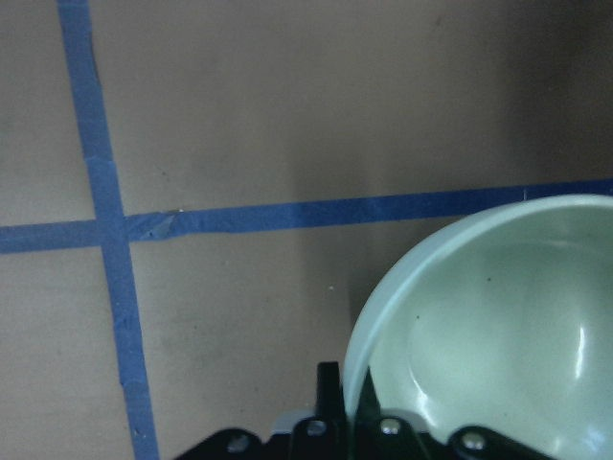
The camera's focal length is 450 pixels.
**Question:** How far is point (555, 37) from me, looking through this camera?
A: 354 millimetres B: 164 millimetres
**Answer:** B: 164 millimetres

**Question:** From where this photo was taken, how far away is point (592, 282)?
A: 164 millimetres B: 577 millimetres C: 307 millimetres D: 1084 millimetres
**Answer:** A: 164 millimetres

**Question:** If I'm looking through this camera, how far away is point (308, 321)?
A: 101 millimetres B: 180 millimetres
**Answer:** B: 180 millimetres

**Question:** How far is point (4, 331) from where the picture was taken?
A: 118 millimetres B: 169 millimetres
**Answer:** B: 169 millimetres

